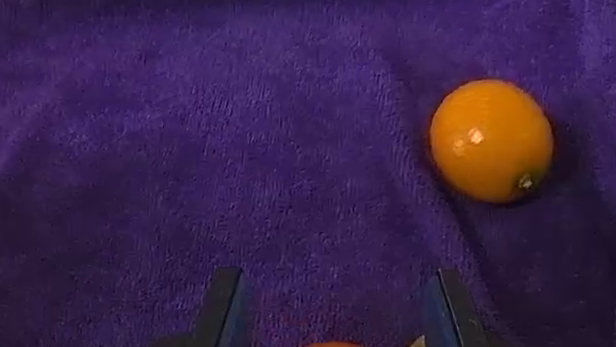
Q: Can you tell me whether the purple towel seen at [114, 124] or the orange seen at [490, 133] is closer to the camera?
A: orange
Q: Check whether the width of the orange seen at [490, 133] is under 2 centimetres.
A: no
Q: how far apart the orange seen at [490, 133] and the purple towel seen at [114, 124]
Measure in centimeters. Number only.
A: 12.5
